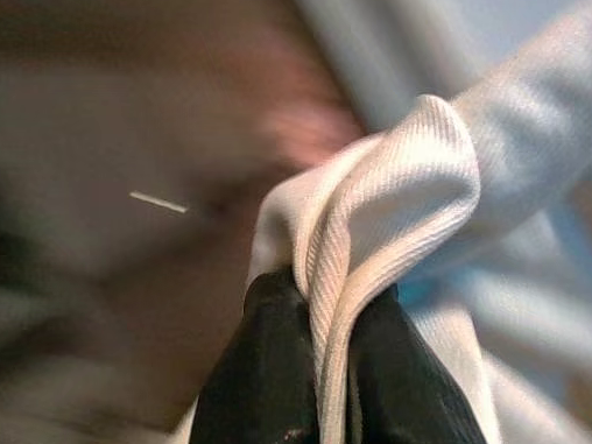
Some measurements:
(1) Depth of the spot at (349, 421) from the viewer? No need to be exact.
Solution: 0.06 m
(2) What's the range from the camera to the spot at (268, 349)? No need to be exact.
Solution: 0.06 m
(3) Okay, the spot at (347, 201) versus the spot at (260, 227): which one's closer to the camera?
Solution: the spot at (347, 201)
(4) How far back from the lens is the spot at (276, 375)? No need to be exact.
Solution: 0.06 m
(5) Could you estimate how far the spot at (298, 351) is from the camera? No need to be exact.
Solution: 0.06 m
